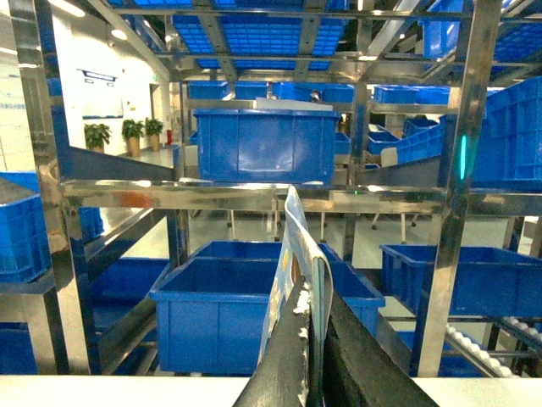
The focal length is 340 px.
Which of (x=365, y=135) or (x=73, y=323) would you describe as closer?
(x=73, y=323)

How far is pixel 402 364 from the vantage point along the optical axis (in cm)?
72.1

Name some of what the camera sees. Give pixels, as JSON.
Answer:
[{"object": "gift bag", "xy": [296, 245]}]

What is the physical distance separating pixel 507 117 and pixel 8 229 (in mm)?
892

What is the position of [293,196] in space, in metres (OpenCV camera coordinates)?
(0.006, -0.005, 0.134)

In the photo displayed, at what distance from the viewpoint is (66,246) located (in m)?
0.563

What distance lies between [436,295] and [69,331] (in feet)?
2.132

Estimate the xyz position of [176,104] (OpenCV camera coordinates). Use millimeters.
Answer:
(-352, -364, 1175)

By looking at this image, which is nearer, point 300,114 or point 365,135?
point 300,114

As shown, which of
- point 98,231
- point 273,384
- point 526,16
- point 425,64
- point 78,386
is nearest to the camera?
point 273,384

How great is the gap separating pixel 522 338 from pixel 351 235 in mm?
606

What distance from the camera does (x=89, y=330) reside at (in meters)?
0.623

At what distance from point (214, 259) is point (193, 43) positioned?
62.1cm

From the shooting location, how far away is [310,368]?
2.96 inches

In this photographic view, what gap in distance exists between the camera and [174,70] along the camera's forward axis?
1.127 metres

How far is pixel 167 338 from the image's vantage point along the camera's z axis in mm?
684

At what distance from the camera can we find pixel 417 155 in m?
1.049

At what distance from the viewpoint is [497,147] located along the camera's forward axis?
0.587m
